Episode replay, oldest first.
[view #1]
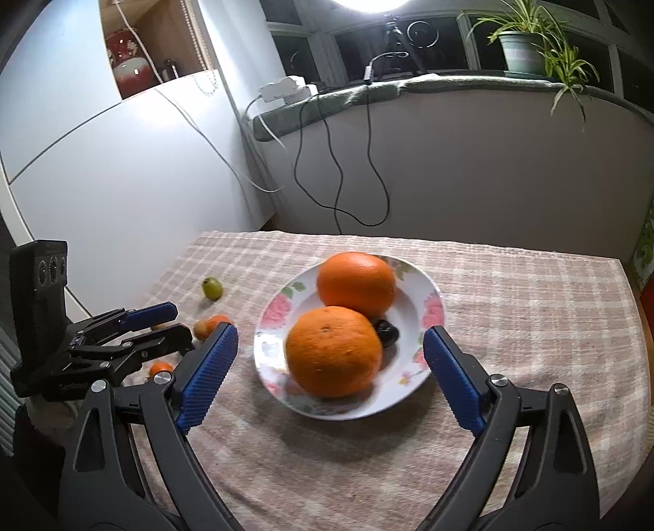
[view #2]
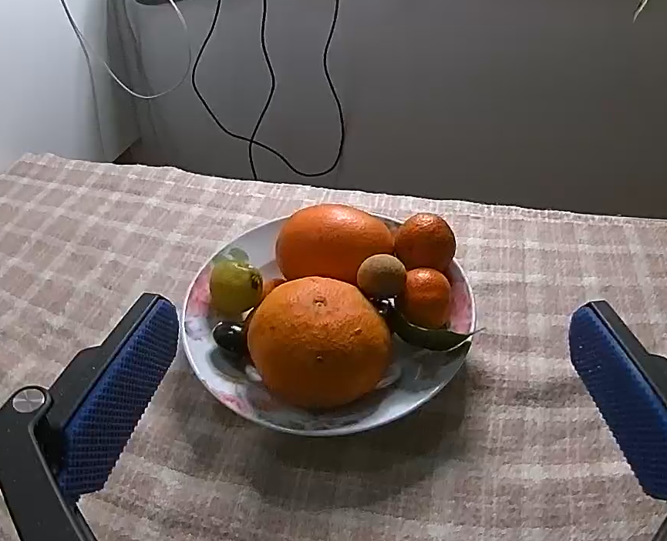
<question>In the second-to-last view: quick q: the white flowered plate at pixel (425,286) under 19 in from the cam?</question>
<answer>Yes.</answer>
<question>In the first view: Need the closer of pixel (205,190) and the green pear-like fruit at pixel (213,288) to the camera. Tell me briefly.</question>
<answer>Should be the green pear-like fruit at pixel (213,288).</answer>
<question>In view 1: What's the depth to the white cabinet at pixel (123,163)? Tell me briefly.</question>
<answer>15 in from the camera.</answer>
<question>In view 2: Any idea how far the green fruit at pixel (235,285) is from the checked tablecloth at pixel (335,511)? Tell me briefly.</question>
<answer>~6 in</answer>
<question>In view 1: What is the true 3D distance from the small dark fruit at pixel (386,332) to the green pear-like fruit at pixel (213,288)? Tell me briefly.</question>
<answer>Approximately 10 in.</answer>
